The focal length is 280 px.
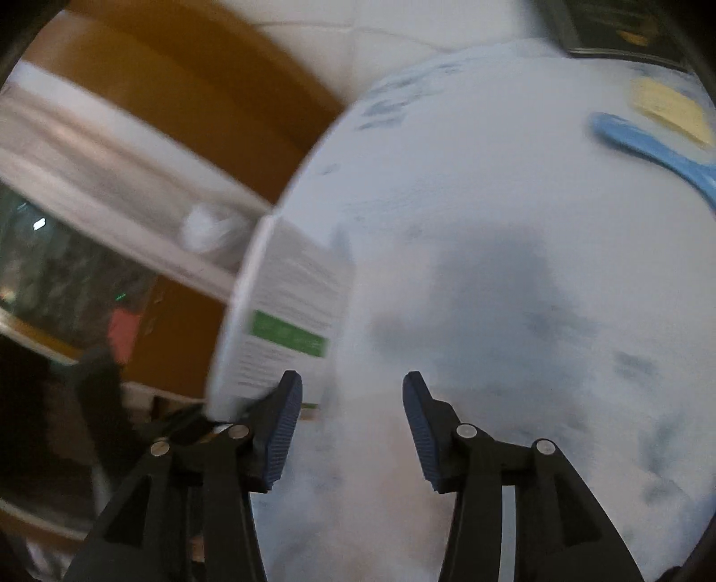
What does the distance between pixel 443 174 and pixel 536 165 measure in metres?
0.095

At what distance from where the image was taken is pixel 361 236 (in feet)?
0.930

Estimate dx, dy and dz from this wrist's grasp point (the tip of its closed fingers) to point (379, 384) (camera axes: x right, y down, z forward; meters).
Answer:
(0.019, 0.027, 0.084)

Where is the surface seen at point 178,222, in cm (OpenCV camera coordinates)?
(-73.7, -34.3, 96.4)

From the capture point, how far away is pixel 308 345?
226 millimetres

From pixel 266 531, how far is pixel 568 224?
41.4cm

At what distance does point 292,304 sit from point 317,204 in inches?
7.87

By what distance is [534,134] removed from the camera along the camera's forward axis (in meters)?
0.190

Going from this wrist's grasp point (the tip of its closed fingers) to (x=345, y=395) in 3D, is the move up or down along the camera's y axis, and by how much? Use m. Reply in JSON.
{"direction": "down", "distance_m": 0.042}

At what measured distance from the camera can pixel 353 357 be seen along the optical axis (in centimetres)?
23.8

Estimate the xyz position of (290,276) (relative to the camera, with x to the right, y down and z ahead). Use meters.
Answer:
(-0.049, -0.021, 0.208)

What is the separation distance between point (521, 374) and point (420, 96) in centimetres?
38.4

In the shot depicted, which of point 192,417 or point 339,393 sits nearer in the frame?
point 192,417

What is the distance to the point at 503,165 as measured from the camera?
204mm

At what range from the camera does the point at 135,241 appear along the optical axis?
854 mm

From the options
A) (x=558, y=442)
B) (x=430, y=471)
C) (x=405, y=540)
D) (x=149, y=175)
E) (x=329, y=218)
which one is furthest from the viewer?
(x=149, y=175)

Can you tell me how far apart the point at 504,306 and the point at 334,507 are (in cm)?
21.3

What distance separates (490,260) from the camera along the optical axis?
7.47 inches

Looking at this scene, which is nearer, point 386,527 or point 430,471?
point 430,471

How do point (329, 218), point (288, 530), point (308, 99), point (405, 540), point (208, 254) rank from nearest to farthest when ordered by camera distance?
point (405, 540)
point (288, 530)
point (329, 218)
point (308, 99)
point (208, 254)

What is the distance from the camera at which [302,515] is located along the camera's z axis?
0.680ft

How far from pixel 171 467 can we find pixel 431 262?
21.8 cm

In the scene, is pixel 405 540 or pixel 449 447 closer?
pixel 449 447

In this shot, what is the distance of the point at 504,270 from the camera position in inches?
7.12

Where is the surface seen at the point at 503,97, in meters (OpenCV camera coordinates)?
(0.177, -0.245, 0.225)

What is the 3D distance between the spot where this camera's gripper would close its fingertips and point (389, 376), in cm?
8.8

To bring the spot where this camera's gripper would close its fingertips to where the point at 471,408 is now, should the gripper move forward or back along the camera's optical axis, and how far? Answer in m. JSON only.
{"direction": "forward", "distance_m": 0.034}
